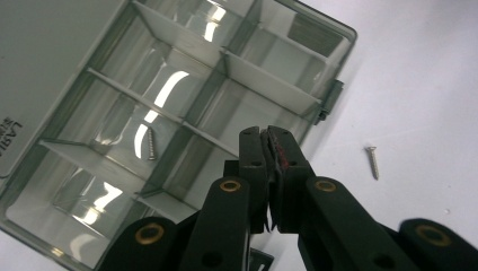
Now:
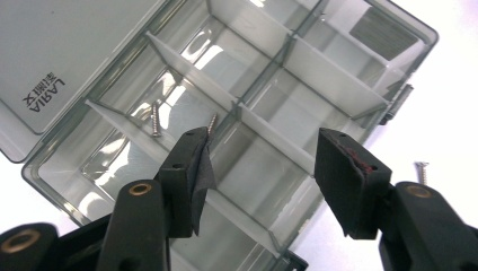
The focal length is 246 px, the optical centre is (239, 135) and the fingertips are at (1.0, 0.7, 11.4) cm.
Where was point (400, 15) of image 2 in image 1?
[322, 18]
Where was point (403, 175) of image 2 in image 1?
[356, 162]
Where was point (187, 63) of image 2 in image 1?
[131, 93]
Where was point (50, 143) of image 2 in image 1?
[13, 185]
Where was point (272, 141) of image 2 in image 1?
[227, 150]
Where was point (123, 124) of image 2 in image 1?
[84, 157]
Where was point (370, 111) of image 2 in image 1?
[310, 108]
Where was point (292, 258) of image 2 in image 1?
[255, 254]
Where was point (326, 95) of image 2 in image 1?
[272, 98]
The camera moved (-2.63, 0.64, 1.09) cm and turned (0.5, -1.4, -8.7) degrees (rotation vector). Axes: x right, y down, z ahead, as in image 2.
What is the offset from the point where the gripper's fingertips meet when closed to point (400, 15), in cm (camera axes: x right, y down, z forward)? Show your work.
Same point in image 1: (322, 18)
Lens distortion: small
Corrected for the turn = (322, 18) rotated by (-0.5, 1.4, 8.7) degrees = (345, 34)
Disparity in x = 345 - 400 = -55 px
Pixels from centre = 345 - 239 = 106 px
Depth = (focal length × move right - pixels from centre × move ahead) / disparity = (246 × (-2.63) - 106 × 1.09) / (-55) = (-646.98 - 115.54) / (-55) = -762.52 / (-55) = 13.9 cm
Right of the camera ≈ 9.2 cm
Down from the camera ≈ -6.9 cm
From the fingertips = (right, down, depth) - fingertips = (9.2, -6.9, 13.9) - (1.0, 0.7, 11.4) = (8.2, -7.6, 2.5) cm
If I closed now, would that point be between the fingertips? no
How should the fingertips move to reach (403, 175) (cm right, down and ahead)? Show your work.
Same point in image 1: (356, 162)
Lens distortion: small
Corrected for the turn = (356, 162) rotated by (-0.5, 1.4, 8.7) degrees = (358, 183)
Disparity in x = 358 - 403 = -45 px
Pixels from centre = 358 - 239 = 119 px
Depth = (focal length × move right - pixels from centre × move ahead) / disparity = (246 × (-2.63) - 119 × 1.09) / (-45) = (-646.98 - 129.71) / (-45) = -776.69 / (-45) = 17.3 cm
Right of the camera ≈ 11.7 cm
Down from the camera ≈ 2.8 cm
From the fingertips = (right, down, depth) - fingertips = (11.7, 2.8, 17.3) - (1.0, 0.7, 11.4) = (10.7, 2.1, 5.9) cm
If I closed now, would that point be between the fingertips? no
